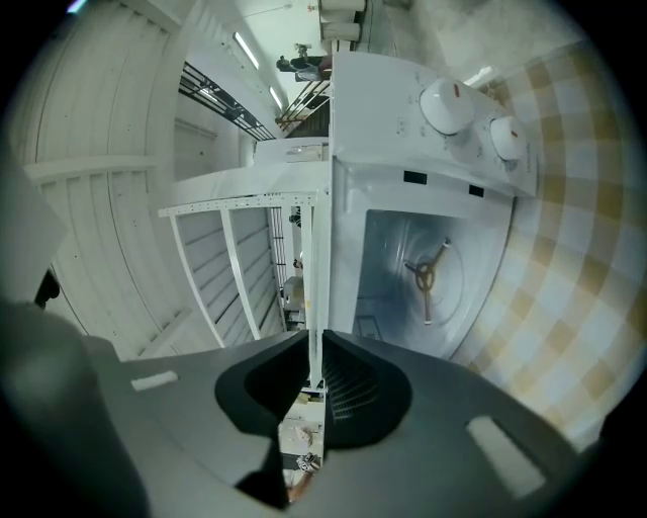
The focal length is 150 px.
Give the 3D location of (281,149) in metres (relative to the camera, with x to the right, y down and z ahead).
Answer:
(-0.741, -2.026, 2.428)

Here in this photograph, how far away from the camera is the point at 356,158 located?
10.6 cm

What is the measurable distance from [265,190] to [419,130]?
1.089 m

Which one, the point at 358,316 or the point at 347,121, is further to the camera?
the point at 358,316

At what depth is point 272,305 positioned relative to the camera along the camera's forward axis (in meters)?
1.364

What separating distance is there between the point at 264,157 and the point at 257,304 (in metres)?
2.771

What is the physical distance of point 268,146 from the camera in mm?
2396

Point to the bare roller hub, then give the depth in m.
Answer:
[425, 275], 0.290 m

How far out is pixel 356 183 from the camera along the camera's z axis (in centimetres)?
11.7

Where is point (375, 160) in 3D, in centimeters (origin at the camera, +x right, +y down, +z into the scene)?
(4.3, -7.9, 10.6)

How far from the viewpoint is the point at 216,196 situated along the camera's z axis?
3.327ft

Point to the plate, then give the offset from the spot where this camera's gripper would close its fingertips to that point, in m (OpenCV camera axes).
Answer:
(457, 281), offset (0.231, -0.014, 0.093)

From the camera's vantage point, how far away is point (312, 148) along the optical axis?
239.5 cm

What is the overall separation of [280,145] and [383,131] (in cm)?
316.3

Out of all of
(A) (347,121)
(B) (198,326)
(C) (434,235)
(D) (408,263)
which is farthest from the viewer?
(B) (198,326)

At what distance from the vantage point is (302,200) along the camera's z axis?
0.620 meters

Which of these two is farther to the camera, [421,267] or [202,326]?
[202,326]

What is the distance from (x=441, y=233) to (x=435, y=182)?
0.176 metres

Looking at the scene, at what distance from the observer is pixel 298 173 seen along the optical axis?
0.926 metres
